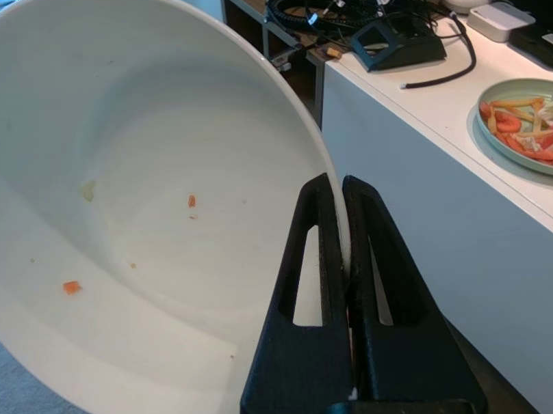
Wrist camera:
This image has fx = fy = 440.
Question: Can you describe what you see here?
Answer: A black two-fingered gripper is pinching the rim of a large white bowl that has only a few small orange and pale scraps left inside. To the right, a pale plate with red, orange and yellowish food pieces sits on a white surface. Black cables and some dark equipment are near the top.

Question: Is it the case that the spot at (338, 90) is closer to the camera than the spot at (512, 262)?
Answer: no

Question: From this vantage point, how far off is the spot at (423, 17), in meters? Roughly is fine. Number only.
Answer: 0.78

Question: Please tell me the depth of the spot at (455, 7) as seen from the camera. Answer in meters. Roughly is fine. Number only.
Answer: 0.78

Question: Quick one: depth of the white cabinet near (480, 244), in meters? Roughly is fine. Number only.
Answer: 0.57

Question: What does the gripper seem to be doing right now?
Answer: It seems to be holding a white bowl by its rim, perhaps after emptying food out of it.

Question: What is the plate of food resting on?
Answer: A white countertop or tabletop

